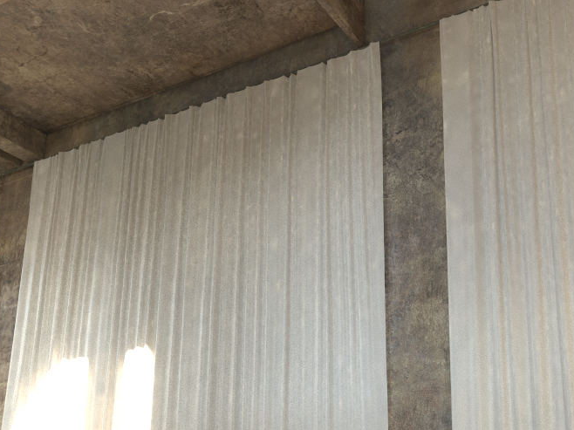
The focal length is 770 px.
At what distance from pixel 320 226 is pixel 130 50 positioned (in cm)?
484

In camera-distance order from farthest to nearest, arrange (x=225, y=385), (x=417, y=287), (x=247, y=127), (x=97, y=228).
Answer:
(x=97, y=228) > (x=247, y=127) > (x=225, y=385) > (x=417, y=287)

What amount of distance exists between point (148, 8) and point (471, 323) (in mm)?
7131

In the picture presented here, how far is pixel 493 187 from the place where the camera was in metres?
10.1

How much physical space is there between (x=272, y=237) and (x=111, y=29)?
443cm

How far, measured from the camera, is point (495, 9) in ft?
36.5

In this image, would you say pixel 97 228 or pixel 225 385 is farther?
pixel 97 228

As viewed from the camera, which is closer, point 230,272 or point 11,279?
point 230,272

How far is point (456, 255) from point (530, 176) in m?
1.37

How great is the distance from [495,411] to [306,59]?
6.75 meters

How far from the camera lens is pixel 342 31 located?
12.9 meters

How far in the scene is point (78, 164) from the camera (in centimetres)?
1519

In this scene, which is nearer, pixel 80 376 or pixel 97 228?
pixel 80 376

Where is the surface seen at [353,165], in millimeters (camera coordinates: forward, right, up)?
(11568, 996, 723)

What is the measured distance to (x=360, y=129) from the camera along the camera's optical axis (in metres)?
11.7

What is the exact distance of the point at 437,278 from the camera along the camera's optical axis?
33.7ft

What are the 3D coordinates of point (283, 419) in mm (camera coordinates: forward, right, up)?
(10511, -53, -2851)

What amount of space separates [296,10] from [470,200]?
4.45 meters

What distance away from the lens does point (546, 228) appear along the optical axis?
9.55m

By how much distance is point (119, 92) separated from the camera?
14.9 m

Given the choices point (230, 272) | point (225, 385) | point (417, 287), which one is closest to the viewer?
point (417, 287)

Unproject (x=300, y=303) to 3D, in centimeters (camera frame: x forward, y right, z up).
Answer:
(1120, 20, -130)

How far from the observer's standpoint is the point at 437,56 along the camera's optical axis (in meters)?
11.7
